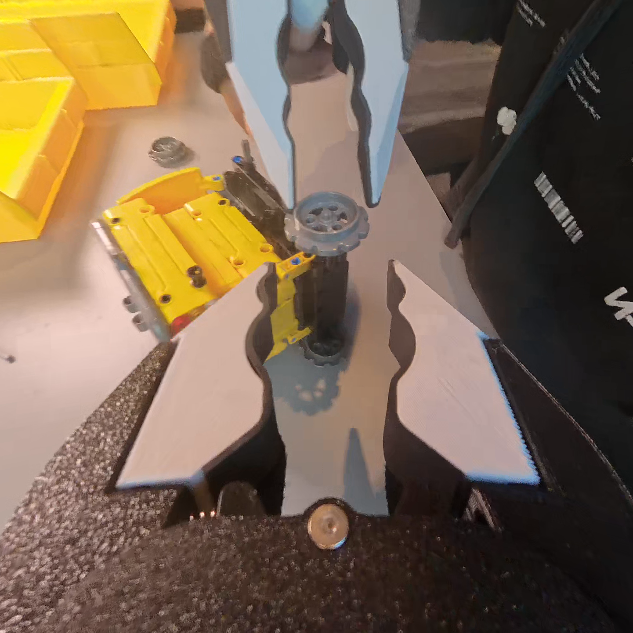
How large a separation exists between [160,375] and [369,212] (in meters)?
0.301

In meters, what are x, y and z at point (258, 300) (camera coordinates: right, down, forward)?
(-0.017, -0.006, 0.111)

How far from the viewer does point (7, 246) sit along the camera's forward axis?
0.341m

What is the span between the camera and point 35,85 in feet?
1.293

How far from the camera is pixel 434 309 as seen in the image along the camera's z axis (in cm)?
10.4

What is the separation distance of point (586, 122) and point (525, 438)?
0.215m

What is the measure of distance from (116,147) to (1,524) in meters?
0.370

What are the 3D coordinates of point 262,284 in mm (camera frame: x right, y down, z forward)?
(-18, -12, 122)

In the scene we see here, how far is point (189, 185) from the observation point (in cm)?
22.3

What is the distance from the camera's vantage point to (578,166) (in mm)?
199

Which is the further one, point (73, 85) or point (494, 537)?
point (73, 85)

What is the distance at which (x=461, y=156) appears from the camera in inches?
18.98

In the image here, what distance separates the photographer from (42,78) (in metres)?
0.392

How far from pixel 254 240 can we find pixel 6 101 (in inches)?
16.52

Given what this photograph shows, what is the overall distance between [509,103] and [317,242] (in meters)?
0.196

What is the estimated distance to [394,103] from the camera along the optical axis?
0.157 m

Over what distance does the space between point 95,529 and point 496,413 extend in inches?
2.93

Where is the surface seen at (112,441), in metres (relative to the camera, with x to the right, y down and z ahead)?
(-0.039, 0.024, 0.072)

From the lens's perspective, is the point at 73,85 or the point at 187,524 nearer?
the point at 187,524

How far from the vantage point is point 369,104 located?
0.507 feet

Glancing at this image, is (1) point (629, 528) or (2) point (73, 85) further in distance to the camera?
(2) point (73, 85)
